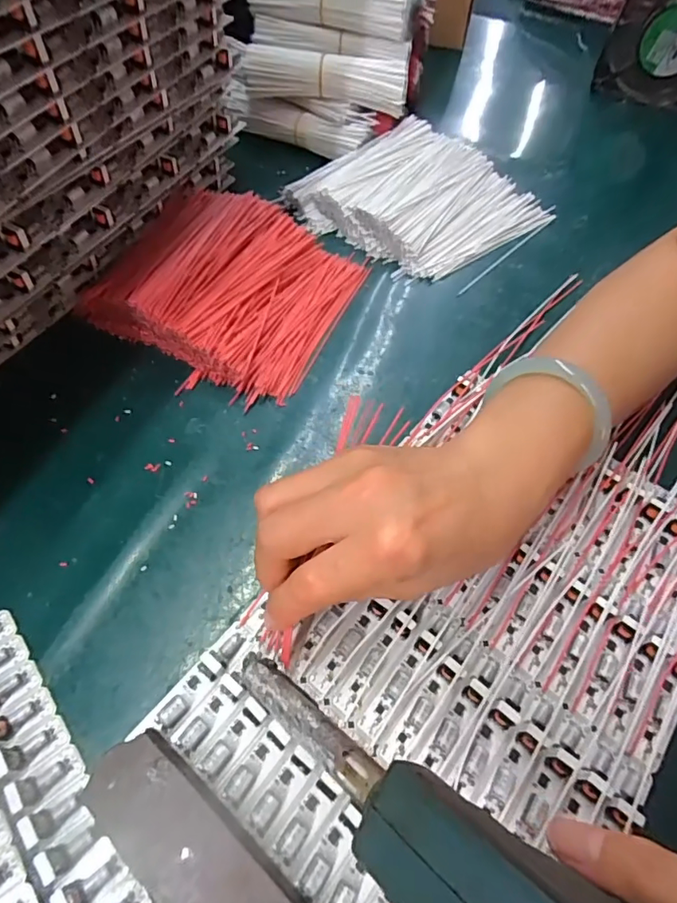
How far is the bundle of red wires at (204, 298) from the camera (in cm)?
36.8
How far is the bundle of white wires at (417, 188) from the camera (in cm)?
44.2
